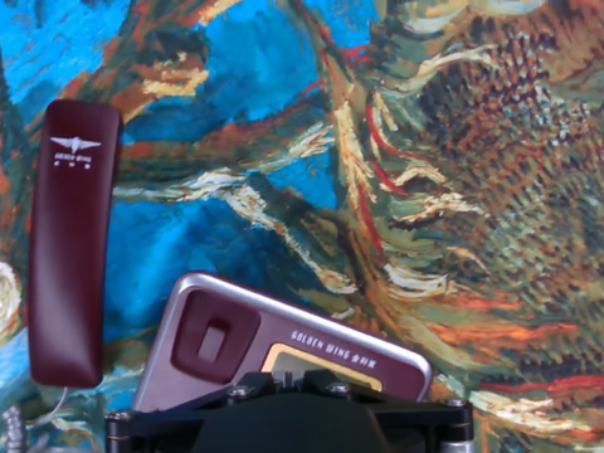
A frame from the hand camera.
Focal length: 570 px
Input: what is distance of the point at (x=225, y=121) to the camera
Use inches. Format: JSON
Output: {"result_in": 15.6}
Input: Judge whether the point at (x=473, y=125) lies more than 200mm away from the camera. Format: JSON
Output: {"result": true}
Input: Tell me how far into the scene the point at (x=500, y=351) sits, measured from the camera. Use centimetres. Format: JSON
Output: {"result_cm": 41.8}
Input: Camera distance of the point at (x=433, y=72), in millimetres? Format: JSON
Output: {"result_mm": 404}
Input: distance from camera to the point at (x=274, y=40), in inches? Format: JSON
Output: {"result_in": 15.6}
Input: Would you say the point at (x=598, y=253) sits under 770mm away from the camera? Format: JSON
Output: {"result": true}
